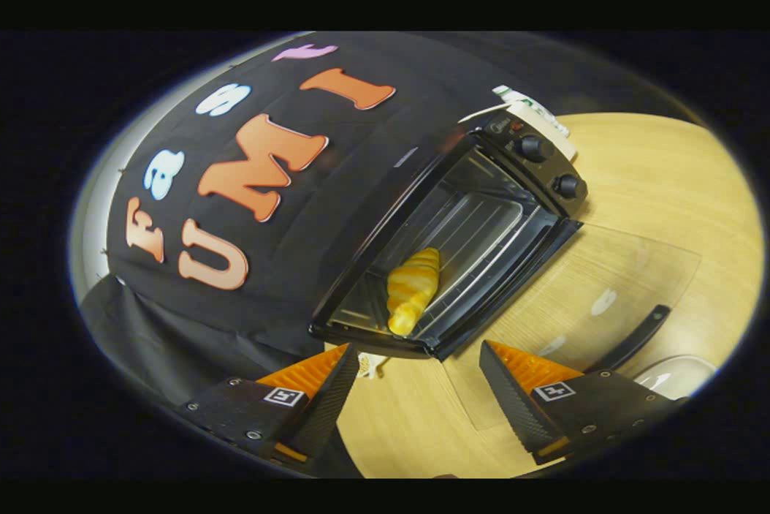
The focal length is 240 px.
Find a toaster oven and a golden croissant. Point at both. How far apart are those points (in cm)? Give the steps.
Toaster oven: at (486, 208), depth ~ 31.4 cm
Golden croissant: at (415, 276), depth ~ 32.1 cm
Difference in the image plane ~ 14.5 cm
Depth difference = 32.1 - 31.4 = 0.7 cm
Distance = sqrt(difference in the image plane**2 + depth difference**2) = sqrt(14.5**2 + 0.7**2) = 14.5 cm
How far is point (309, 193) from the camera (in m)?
0.591
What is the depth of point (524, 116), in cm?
25.2
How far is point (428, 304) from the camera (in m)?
0.306
